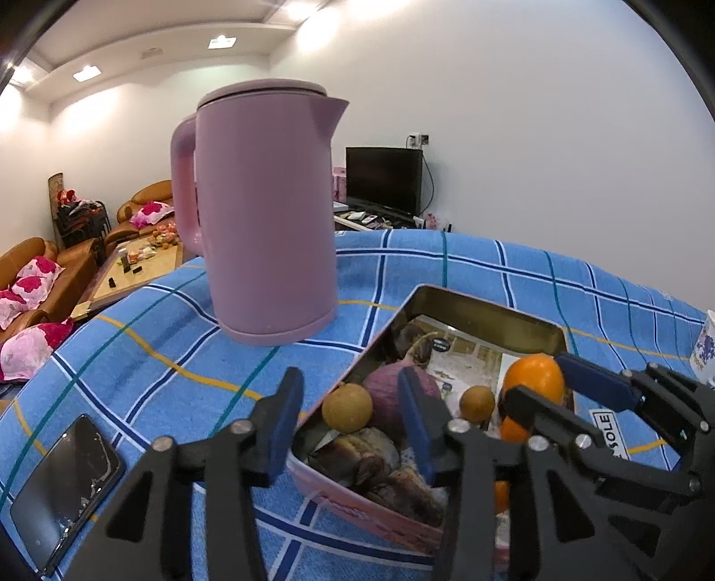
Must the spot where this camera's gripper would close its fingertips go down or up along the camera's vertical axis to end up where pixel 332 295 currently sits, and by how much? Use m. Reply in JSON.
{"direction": "up", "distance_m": 0.045}

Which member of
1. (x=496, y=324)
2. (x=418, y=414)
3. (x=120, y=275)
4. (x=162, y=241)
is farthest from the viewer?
(x=162, y=241)

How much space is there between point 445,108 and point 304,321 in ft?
5.594

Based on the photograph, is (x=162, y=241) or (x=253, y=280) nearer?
(x=253, y=280)

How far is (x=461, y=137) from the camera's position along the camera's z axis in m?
1.275

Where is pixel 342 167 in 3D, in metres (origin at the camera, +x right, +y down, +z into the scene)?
(-0.068, -1.197, 2.161)

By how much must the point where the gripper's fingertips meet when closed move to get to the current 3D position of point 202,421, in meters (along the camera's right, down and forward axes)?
(-0.104, 0.048, 0.031)

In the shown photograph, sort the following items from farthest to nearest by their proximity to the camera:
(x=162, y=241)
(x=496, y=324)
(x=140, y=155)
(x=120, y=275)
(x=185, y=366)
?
(x=140, y=155), (x=162, y=241), (x=120, y=275), (x=496, y=324), (x=185, y=366)

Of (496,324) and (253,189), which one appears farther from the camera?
(496,324)

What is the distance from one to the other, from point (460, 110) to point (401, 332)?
1638 mm

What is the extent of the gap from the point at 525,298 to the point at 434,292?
12.6 centimetres

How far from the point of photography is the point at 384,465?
0.383 ft

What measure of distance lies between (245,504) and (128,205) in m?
3.920

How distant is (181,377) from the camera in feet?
0.641

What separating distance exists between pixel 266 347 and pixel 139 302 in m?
0.164

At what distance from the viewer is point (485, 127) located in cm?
112.8

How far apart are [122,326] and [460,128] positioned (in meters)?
1.731

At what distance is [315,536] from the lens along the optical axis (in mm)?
105

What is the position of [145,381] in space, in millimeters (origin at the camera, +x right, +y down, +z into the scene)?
(-176, 65, 180)

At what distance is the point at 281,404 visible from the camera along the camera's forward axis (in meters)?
0.092

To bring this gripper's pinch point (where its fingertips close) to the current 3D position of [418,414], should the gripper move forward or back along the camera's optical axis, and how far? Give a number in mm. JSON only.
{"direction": "back", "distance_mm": 45}

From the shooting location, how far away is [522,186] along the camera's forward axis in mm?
1102

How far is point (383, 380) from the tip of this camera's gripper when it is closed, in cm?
2.6

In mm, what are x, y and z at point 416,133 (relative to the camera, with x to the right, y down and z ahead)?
(439, -1129, 1502)

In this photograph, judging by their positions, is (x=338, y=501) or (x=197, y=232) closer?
(x=338, y=501)

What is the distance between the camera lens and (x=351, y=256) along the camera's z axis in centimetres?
34.5

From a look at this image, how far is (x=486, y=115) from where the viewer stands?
3.573 feet
